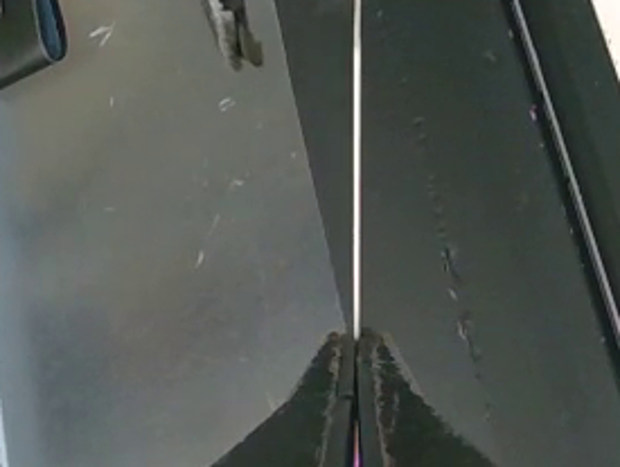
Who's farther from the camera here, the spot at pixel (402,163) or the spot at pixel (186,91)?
The spot at pixel (186,91).
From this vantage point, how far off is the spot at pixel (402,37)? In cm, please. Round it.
Around 43 cm.
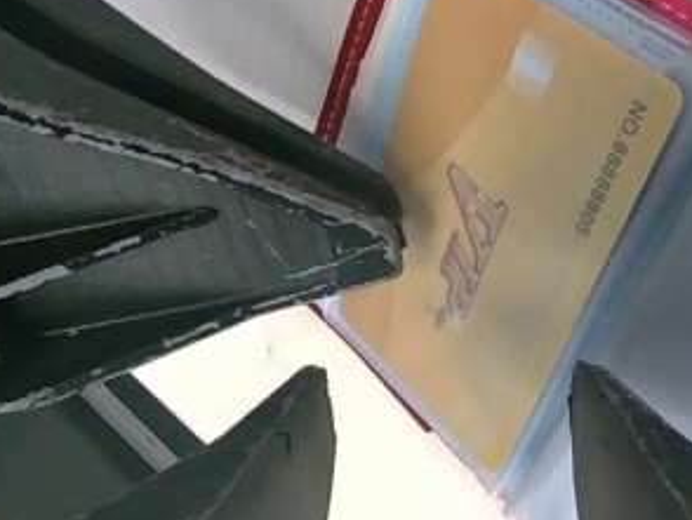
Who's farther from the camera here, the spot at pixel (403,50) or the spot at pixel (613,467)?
The spot at pixel (403,50).
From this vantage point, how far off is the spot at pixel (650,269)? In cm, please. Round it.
Around 15 cm.
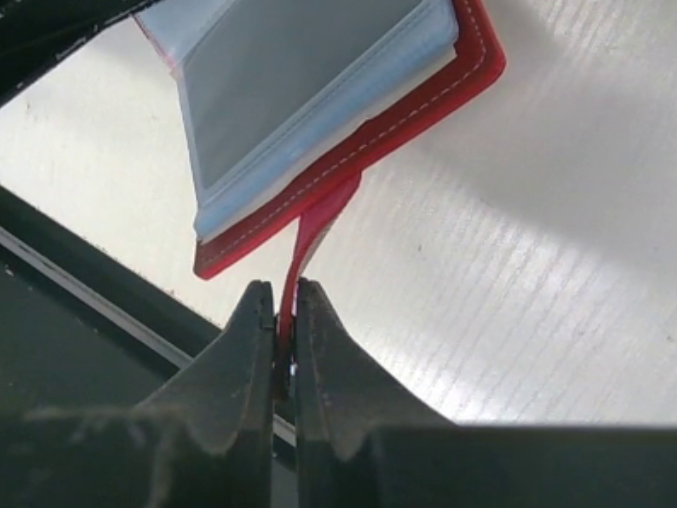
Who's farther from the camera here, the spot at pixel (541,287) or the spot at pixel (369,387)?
The spot at pixel (541,287).
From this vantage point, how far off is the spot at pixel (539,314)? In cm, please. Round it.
Around 20 cm.
